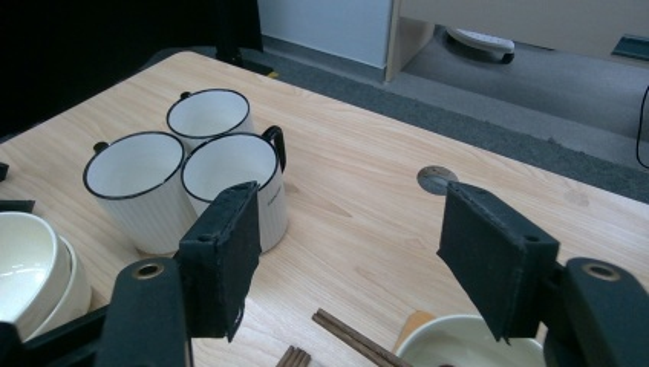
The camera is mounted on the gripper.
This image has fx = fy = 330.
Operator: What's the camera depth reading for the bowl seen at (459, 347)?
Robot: 0.239 m from the camera.
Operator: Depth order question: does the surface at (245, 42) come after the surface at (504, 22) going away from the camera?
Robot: Yes.
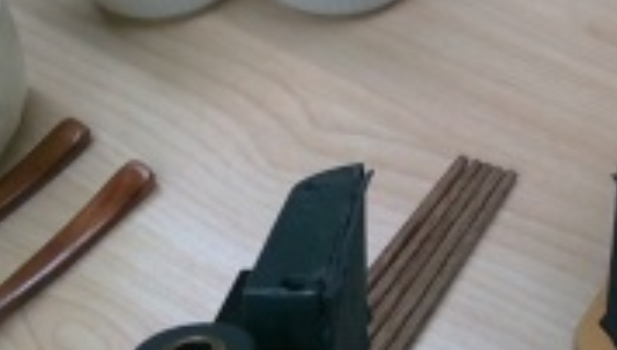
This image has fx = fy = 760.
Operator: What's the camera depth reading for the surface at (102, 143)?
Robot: 0.333 m from the camera.
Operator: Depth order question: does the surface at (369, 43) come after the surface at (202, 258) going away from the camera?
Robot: Yes.
